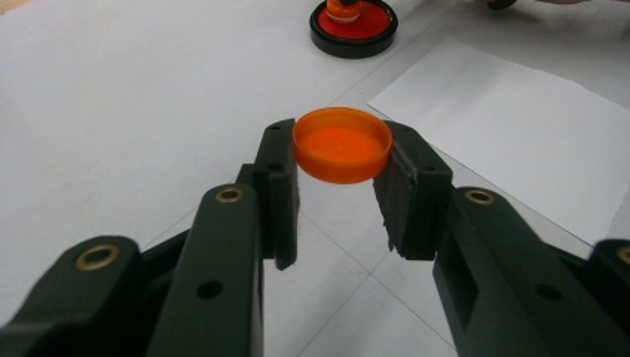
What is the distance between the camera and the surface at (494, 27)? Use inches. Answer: Approximately 10.3 inches.
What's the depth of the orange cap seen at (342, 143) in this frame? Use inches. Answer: Approximately 4.2 inches.
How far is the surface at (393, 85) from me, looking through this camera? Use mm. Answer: Approximately 228 millimeters.
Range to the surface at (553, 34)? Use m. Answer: Approximately 0.255 meters.
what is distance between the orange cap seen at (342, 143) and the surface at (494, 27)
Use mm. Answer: Approximately 236 millimeters.
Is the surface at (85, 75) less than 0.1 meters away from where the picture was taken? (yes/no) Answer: No.
